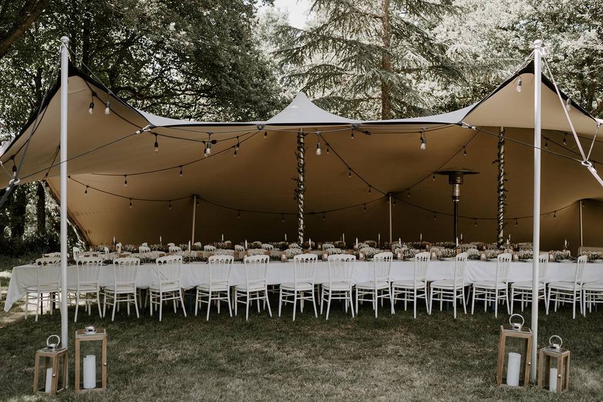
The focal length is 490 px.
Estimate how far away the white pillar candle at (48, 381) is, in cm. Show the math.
Edge pixels: (49, 367), (48, 393)
Real size ≈ 21.1 cm
Size in the image = √((49 - 48)² + (393 - 367)²) = 26 px
Depth = focal length × real size / size in the image = 490 × 21.1 / 26 = 397.7 cm
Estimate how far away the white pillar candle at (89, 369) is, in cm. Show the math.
Edge pixels: (89, 354), (89, 389)
Real size ≈ 29.3 cm
Size in the image = 389 - 354 = 35 px
Depth = focal length × real size / size in the image = 490 × 29.3 / 35 = 410.2 cm
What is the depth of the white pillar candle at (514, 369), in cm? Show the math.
Edge pixels: (514, 352), (512, 386)
Real size ≈ 29.4 cm
Size in the image = √((514 - 512)² + (386 - 352)²) = 34 px
Depth = focal length × real size / size in the image = 490 × 29.4 / 34 = 423.7 cm
